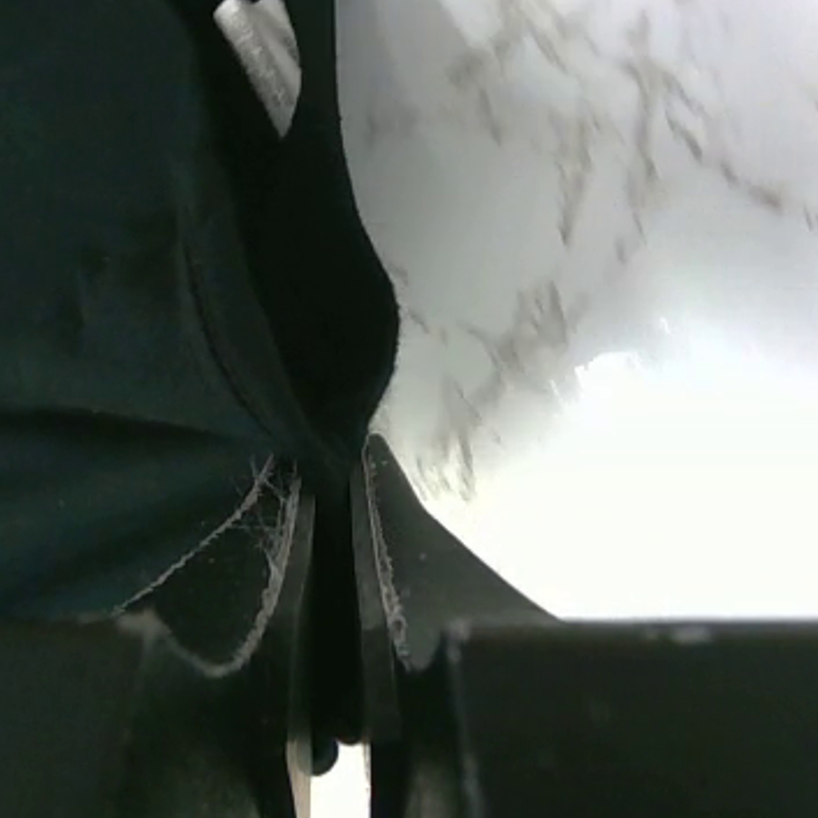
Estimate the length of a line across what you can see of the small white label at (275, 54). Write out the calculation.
True span ≈ 1.2 cm
Endpoints: (245, 71), (296, 43)
Span in the image = √((296 - 245)² + (71 - 43)²) = 58 px
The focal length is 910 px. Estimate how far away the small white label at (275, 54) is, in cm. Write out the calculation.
Depth = focal length · true span / span in the image = 910 · 1.2 / 58 = 18.8 cm
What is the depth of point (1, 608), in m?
0.233
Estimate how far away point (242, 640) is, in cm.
7.0
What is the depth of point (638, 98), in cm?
16.4
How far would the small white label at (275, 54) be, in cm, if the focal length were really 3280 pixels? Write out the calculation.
Depth = focal length · true span / span in the image = 3280 · 1.2 / 58 = 67.9 cm
